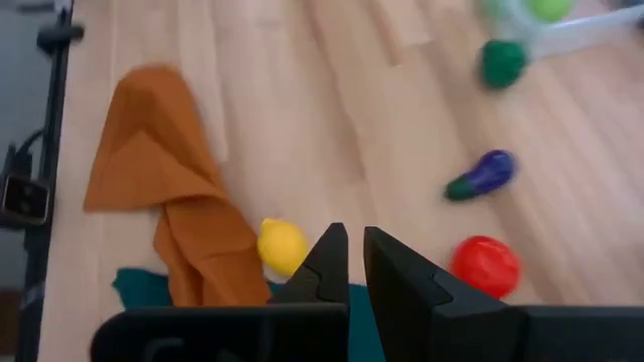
**Need to move the gripper toward the red ball located at (x=486, y=266) — which way sideways should it go?
(a) right
(b) left**
(a)

**Which horizontal direction in the frame leads the yellow lemon located at (x=283, y=242) to the red ball located at (x=486, y=266)?
(a) right
(b) left**
(a)

**gripper goes 0.36 m forward, fingertips past the yellow lemon located at (x=283, y=242)?
(a) No
(b) Yes**
(b)

